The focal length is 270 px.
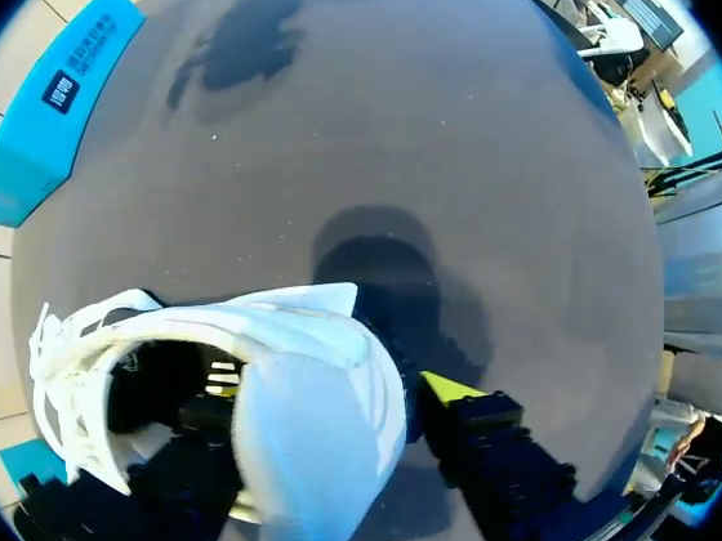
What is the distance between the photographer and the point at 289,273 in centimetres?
15.2

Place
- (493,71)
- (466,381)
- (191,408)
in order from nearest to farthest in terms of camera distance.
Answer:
1. (191,408)
2. (466,381)
3. (493,71)

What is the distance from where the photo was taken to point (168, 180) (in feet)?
0.527

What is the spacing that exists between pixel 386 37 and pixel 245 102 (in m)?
0.131

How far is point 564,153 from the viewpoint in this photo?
6.14 inches

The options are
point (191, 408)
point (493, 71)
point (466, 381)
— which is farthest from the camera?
point (493, 71)

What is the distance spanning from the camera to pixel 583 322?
0.472 ft

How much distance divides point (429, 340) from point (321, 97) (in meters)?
0.176

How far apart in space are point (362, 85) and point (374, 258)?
0.416 feet

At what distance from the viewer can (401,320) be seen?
148 mm

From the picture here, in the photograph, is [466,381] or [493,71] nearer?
[466,381]

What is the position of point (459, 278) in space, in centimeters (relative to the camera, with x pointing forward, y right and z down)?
(14.9, 5.7, 0.5)

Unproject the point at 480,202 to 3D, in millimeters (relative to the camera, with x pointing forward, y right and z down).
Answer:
(153, 74, -42)

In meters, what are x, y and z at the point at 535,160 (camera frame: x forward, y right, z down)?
(0.156, 0.126, -0.079)

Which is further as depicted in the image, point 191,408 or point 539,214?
point 539,214

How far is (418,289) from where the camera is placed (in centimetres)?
14.9

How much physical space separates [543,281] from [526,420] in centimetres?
9.5

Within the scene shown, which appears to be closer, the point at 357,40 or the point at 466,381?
the point at 466,381

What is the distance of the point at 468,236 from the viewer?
0.497ft

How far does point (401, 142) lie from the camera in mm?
158

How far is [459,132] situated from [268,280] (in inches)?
6.13

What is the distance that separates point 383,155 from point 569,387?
20.6 centimetres

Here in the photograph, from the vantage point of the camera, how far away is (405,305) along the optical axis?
0.488 feet
